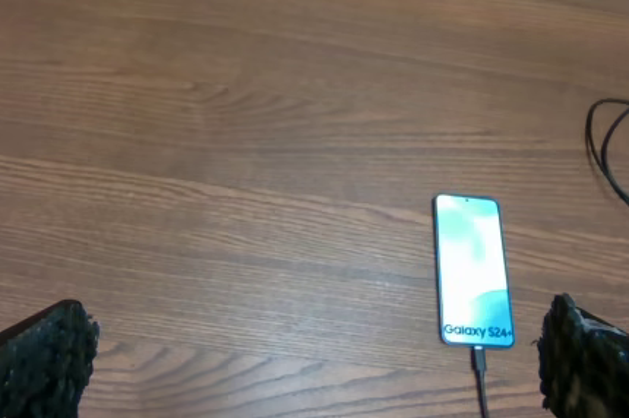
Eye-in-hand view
- From the image, estimate how long the phone at x=476, y=313 really is. (Unit: cm) Round it. Return JSON.
- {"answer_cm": 16}
- what is distance of the phone at x=476, y=313 to the camera
(Unit: cm) Round it. Return JSON.
- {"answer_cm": 48}
